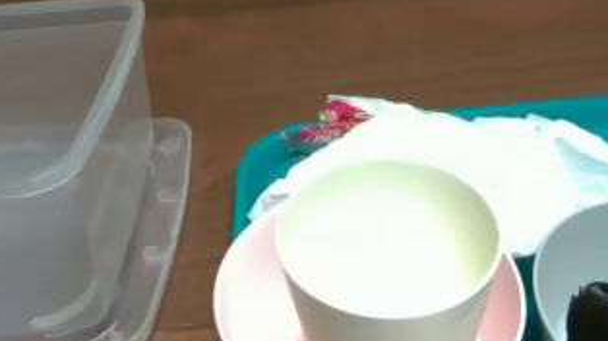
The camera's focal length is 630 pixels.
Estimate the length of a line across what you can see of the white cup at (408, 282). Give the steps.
Physical size ≈ 6.7 cm
Edges: (299, 313), (500, 257)
Size in the image = √((500 − 299)² + (313 − 257)²) = 209 px
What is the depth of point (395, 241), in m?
0.23
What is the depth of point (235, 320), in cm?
24.1
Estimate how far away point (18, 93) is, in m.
0.42
